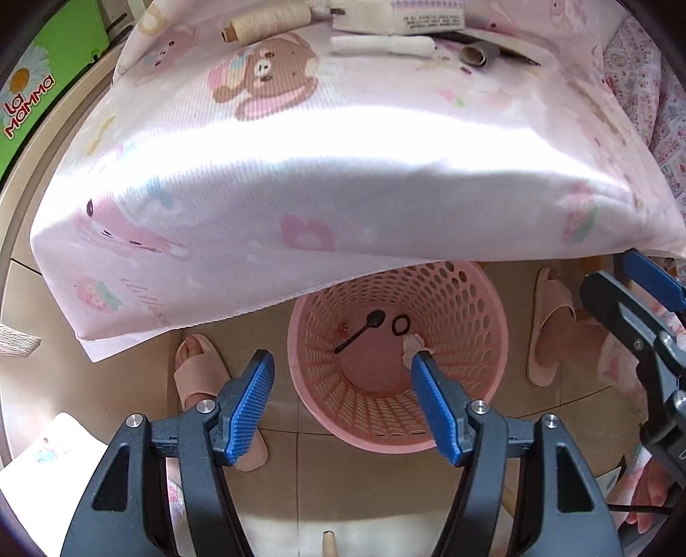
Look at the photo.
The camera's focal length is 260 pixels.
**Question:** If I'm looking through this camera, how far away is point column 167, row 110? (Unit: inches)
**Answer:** Approx. 3.1 in.

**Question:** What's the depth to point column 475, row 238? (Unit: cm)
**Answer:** Approx. 8.8 cm.

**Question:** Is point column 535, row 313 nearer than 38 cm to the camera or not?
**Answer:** No.

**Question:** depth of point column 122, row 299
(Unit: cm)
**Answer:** Approx. 11.6 cm.

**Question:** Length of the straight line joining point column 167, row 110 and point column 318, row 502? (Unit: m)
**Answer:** Approx. 0.577 m.

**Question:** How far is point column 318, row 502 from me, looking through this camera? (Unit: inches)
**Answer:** Approx. 14.8 in.

